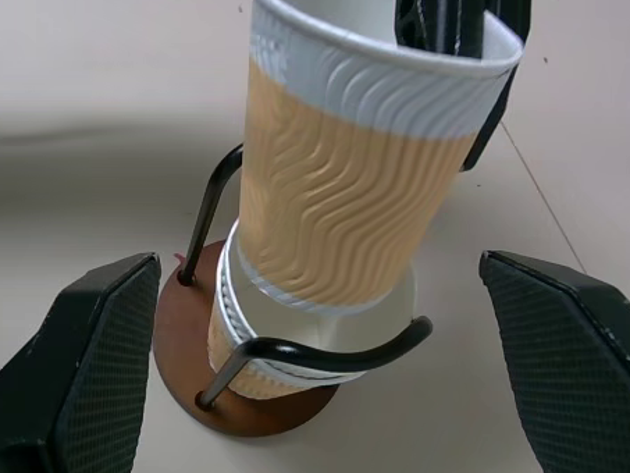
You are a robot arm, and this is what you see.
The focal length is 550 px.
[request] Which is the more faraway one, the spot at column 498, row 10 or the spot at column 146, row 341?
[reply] the spot at column 498, row 10
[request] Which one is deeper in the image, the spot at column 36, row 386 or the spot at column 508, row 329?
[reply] the spot at column 508, row 329
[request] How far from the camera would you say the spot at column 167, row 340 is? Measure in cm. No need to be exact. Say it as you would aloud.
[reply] twenty-eight centimetres
